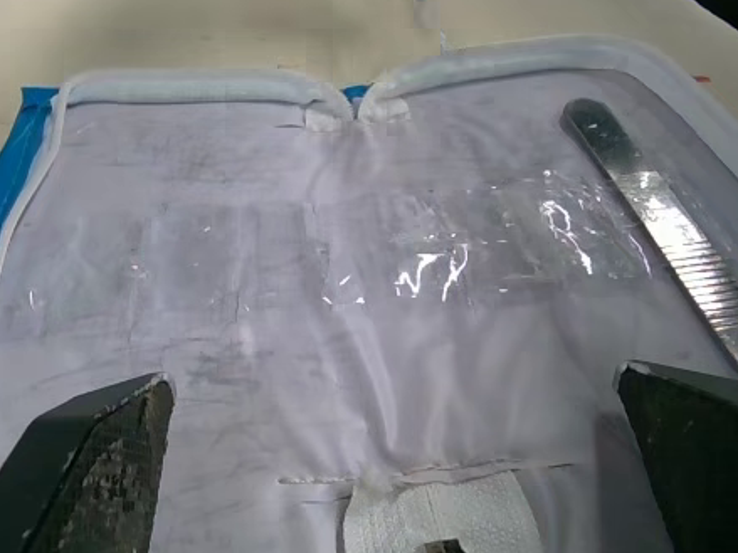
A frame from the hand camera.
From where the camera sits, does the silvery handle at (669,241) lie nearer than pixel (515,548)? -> no
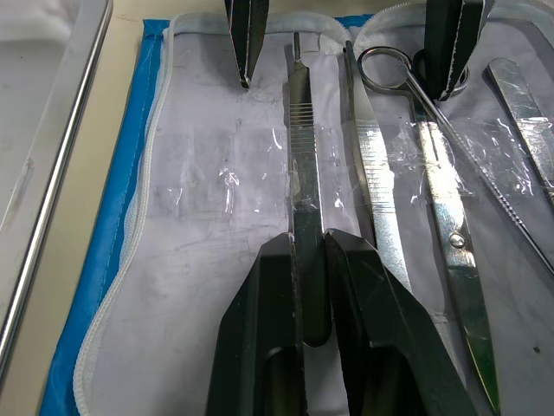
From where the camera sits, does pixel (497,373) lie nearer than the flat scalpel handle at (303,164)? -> yes
